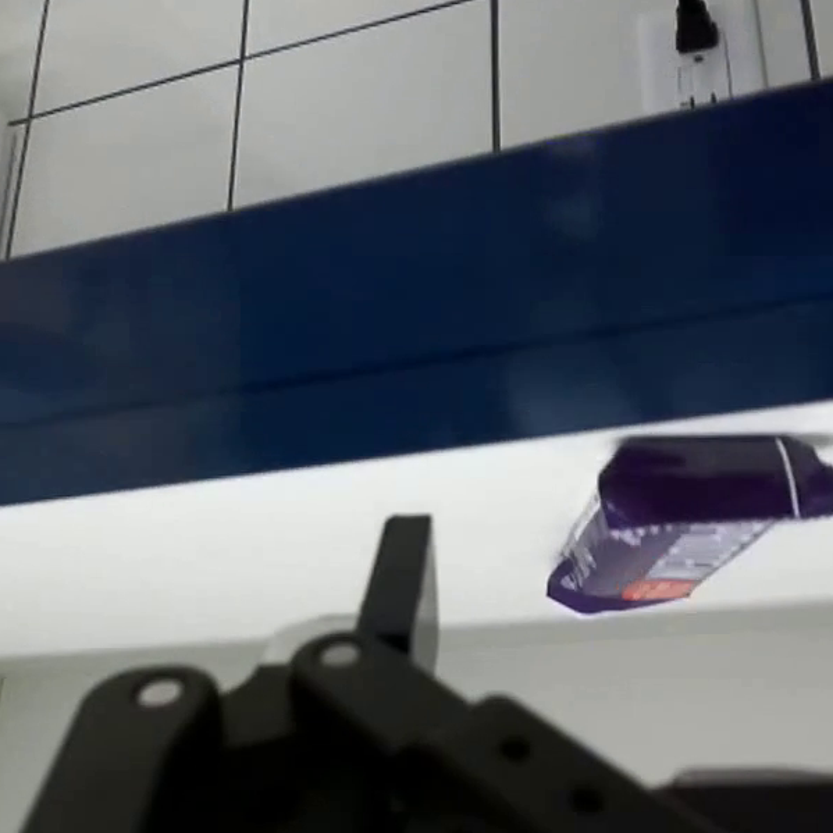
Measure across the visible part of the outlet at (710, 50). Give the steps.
Physical size ≈ 7.3 cm
Edge pixels: (640, 60), (760, 44)
Apparent size = √((760 - 640)² + (60 - 44)²) = 121 px
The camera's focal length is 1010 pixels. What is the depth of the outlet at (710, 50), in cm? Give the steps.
Depth = focal length × physical size / apparent size = 1010 × 7.3 / 121 = 60.9 cm
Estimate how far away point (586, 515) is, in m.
0.262
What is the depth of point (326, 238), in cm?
25.2
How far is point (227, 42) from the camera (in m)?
0.772
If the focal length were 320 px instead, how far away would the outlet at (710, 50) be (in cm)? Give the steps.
Depth = focal length × physical size / apparent size = 320 × 7.3 / 121 = 19.3 cm
